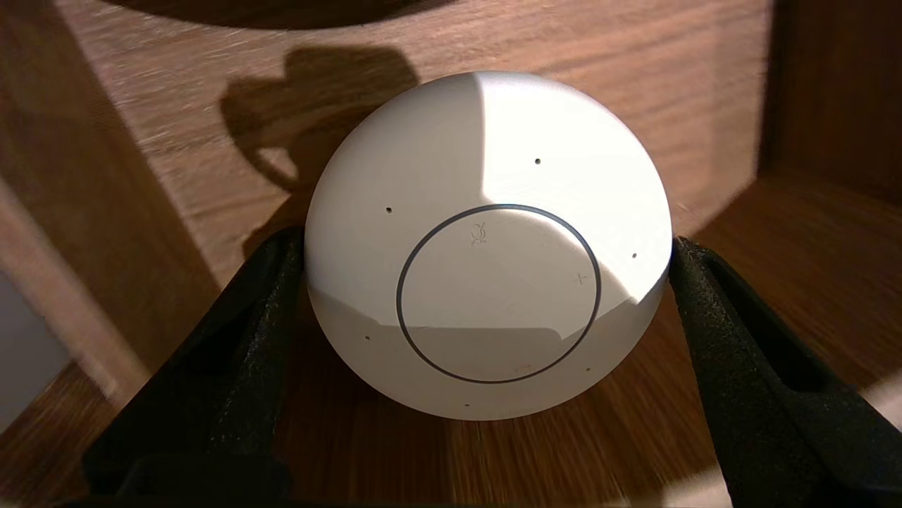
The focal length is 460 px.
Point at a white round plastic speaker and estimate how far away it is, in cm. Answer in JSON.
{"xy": [487, 249], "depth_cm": 10.8}
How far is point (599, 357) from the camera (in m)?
0.122
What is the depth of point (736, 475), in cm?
8.8
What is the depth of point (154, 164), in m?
0.156
